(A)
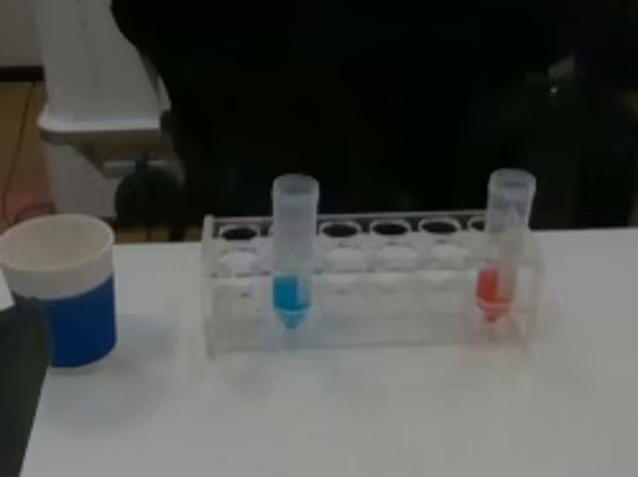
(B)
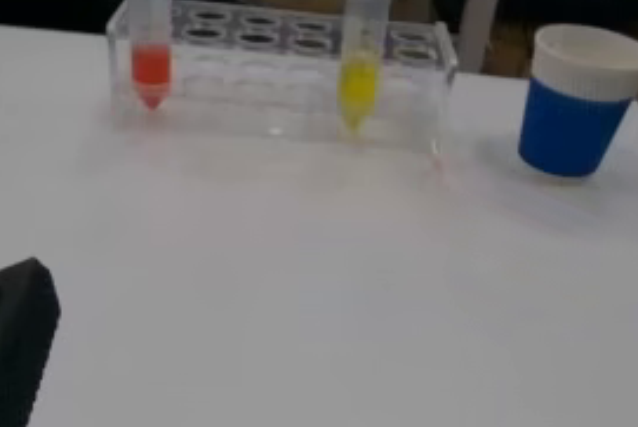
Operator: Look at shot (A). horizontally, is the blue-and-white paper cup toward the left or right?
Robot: left
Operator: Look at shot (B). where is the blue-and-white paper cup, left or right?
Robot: right
